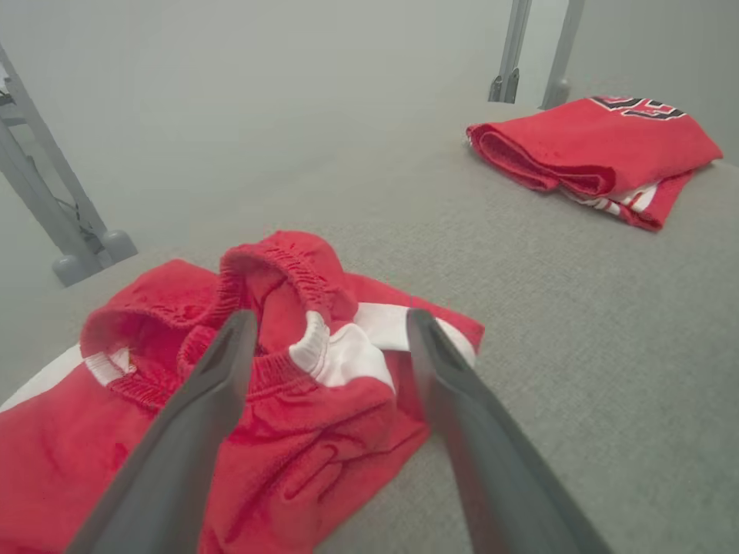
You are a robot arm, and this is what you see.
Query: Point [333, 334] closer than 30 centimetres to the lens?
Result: Yes.
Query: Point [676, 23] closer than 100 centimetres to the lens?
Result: Yes.
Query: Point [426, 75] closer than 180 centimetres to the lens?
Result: Yes.
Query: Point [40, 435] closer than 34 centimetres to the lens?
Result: Yes.
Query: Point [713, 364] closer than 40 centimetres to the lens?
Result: Yes.
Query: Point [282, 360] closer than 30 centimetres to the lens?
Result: Yes.
